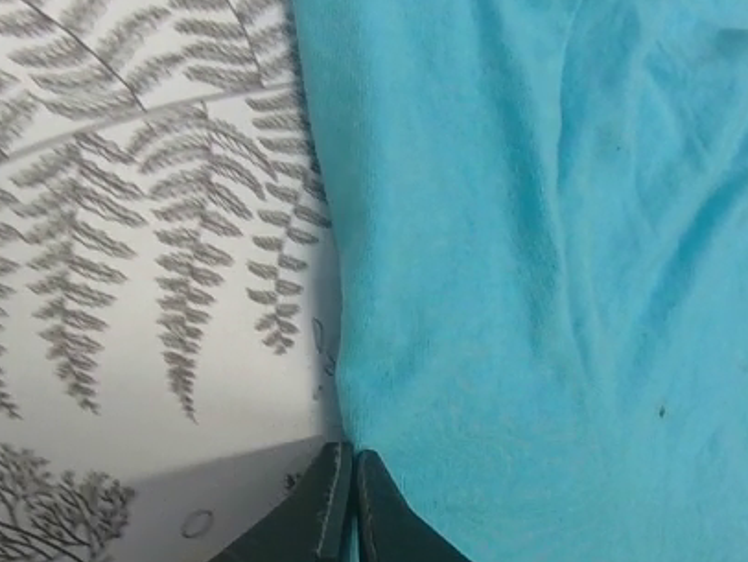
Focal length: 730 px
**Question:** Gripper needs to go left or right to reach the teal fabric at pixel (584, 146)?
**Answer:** right

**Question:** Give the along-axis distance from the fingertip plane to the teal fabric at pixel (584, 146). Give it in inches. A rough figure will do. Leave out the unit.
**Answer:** 3

